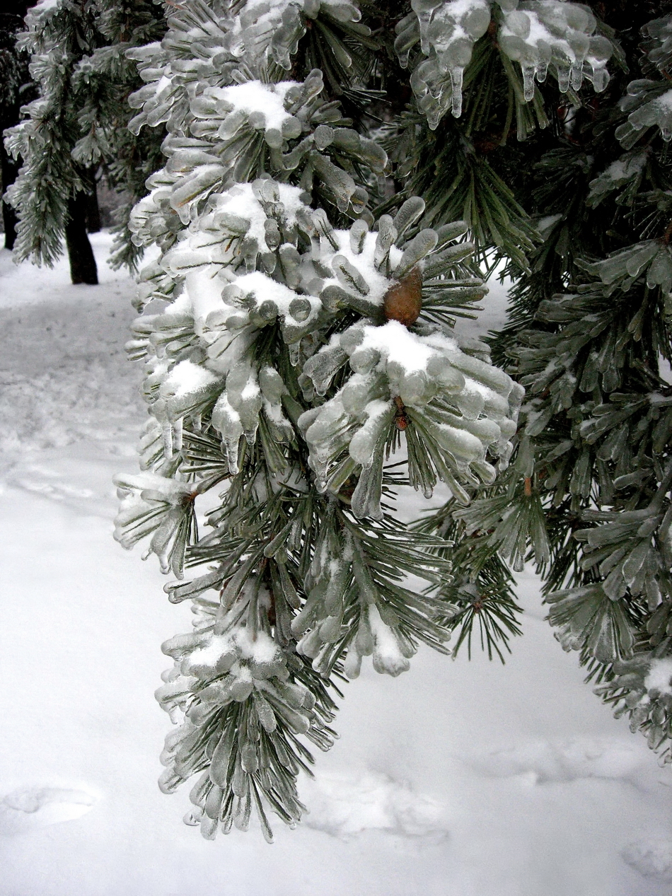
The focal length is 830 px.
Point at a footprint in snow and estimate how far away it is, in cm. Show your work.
Pixel: (373, 808)
Endpoints: (306, 795), (444, 819)
Apparent size = sqrt((444 - 306)^2 + (819 - 795)^2) = 140 px
Physical size ≈ 29.7 cm
Distance from the camera = focal length * physical size / apparent size = 830 * 29.7 / 140 = 176.1 cm
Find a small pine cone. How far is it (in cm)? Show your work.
Pixel: (404, 299)
Endpoints: (395, 320), (417, 267)
Apparent size = sqrt((417 - 395)^2 + (320 - 267)^2) = 57 px
Physical size ≈ 5.5 cm
Distance from the camera = focal length * physical size / apparent size = 830 * 5.5 / 57 = 80.1 cm
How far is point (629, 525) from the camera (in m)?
1.103
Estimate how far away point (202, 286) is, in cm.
82.8
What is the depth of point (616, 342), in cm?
115.5
